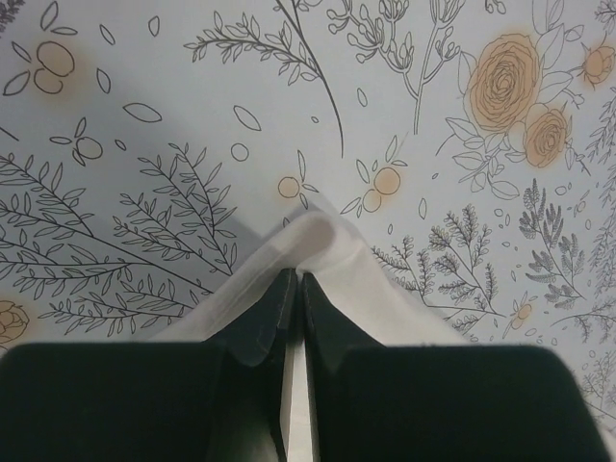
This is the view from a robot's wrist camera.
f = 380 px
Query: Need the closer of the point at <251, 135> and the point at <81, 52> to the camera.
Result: The point at <81, 52>.
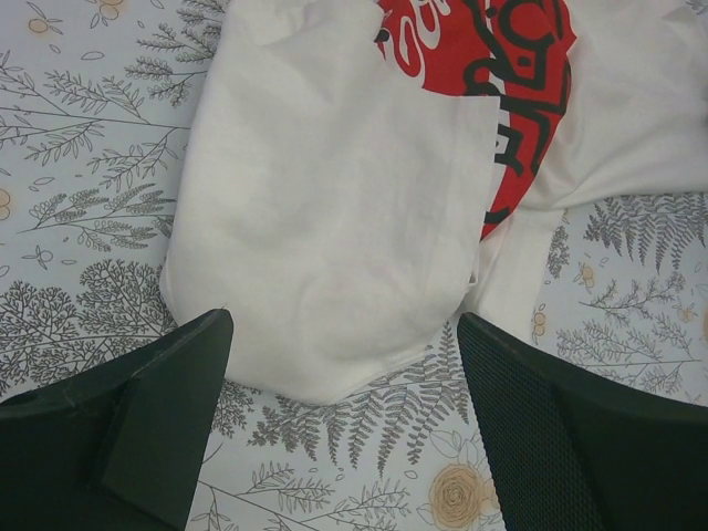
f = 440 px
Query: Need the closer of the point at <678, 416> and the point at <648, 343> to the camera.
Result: The point at <678, 416>.
